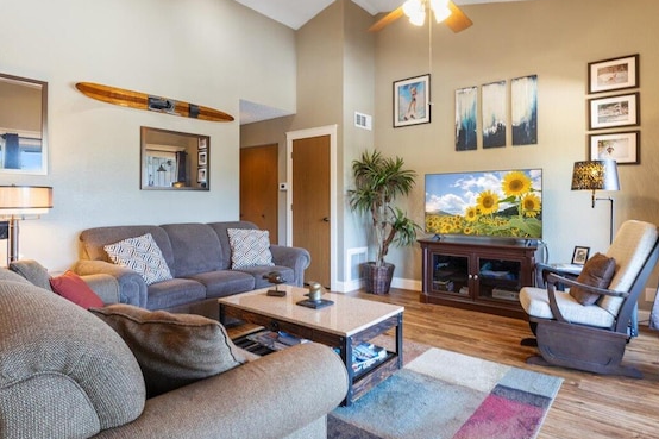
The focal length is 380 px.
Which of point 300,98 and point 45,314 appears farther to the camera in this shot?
point 300,98

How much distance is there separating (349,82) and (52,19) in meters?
3.19

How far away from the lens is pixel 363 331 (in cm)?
221

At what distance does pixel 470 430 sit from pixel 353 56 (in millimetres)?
4532

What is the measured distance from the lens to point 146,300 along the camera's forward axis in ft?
9.59

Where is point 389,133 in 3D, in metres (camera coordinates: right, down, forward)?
(0.83, -1.19, 5.30)

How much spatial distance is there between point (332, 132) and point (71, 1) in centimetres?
300

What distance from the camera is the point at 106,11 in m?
3.52

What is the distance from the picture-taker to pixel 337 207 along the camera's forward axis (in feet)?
16.5

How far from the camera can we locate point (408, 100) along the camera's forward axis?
5.09 meters

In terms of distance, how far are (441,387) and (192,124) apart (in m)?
3.61

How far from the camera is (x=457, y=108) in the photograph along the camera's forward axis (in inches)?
184

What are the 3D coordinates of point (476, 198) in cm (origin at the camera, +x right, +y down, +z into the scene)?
(168, -25, 440)

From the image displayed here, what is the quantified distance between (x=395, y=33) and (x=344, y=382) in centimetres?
509

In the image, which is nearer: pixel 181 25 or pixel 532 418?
pixel 532 418

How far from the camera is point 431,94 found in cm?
489

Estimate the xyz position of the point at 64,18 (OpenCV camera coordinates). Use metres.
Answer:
(-2.31, -1.75, 3.26)

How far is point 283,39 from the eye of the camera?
17.4 ft

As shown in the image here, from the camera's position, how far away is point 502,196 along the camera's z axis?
13.9 ft

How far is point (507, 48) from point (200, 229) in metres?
3.97

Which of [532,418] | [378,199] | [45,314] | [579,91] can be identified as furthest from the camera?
[378,199]

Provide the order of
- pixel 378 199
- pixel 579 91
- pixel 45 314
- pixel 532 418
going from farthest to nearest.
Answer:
pixel 378 199 → pixel 579 91 → pixel 532 418 → pixel 45 314

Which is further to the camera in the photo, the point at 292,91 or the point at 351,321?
the point at 292,91
